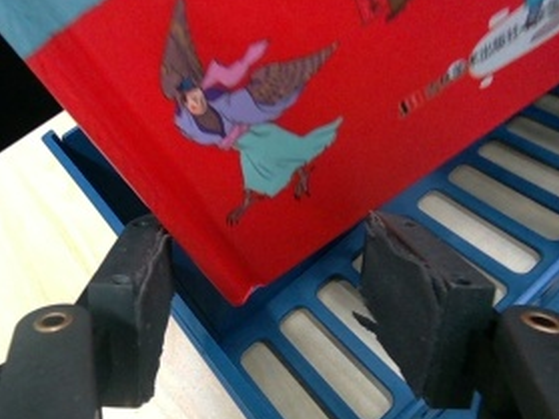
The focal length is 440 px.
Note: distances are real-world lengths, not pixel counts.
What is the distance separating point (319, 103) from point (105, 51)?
0.140 ft

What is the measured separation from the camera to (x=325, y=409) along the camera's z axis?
185mm

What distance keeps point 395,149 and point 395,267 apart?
3.0 centimetres

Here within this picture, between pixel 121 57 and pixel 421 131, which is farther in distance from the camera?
pixel 421 131

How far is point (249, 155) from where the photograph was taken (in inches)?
3.50

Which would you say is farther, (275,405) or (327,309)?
(327,309)

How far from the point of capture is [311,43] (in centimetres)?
8.6

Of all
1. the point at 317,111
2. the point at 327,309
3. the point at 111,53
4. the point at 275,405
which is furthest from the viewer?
the point at 327,309

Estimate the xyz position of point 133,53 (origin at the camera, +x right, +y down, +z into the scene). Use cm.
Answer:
(-2.5, -2.7, 7.3)

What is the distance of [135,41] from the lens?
0.236 feet

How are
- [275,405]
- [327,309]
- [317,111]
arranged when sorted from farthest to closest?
[327,309], [275,405], [317,111]

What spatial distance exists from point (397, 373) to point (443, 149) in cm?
11.6

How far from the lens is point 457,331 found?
0.243 feet

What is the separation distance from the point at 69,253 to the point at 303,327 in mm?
155

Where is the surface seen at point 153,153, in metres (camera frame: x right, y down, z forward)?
(-0.024, -0.011, 0.080)

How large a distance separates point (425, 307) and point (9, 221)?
0.299 meters

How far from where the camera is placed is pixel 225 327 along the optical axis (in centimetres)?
20.7

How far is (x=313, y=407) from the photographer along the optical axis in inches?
7.38

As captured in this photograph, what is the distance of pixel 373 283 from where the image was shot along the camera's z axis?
0.310 ft

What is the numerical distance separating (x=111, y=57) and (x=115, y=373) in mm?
53

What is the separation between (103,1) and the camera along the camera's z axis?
0.223ft

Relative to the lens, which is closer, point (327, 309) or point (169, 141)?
point (169, 141)

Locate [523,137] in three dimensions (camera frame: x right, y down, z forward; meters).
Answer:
(0.132, -0.039, 0.253)
